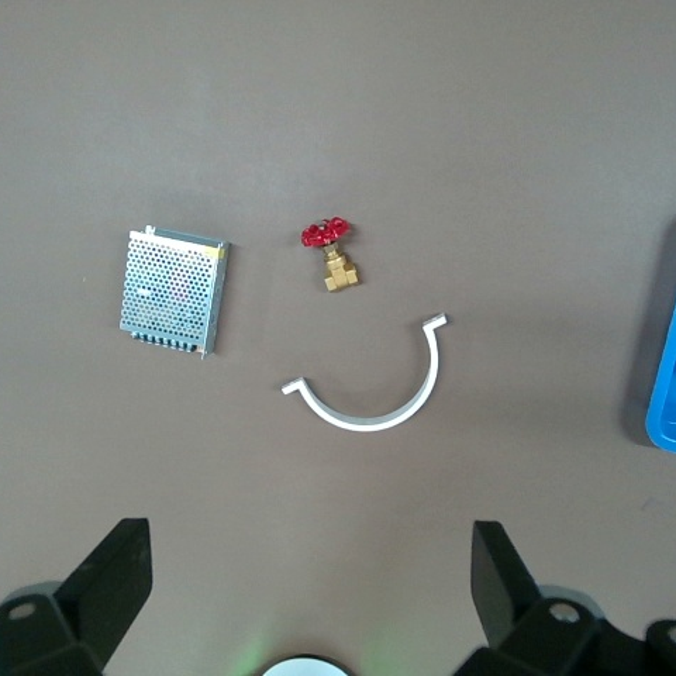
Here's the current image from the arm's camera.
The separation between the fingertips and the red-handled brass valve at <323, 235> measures 433 mm.
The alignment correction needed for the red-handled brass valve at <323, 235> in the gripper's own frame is 13 mm left and 138 mm up.
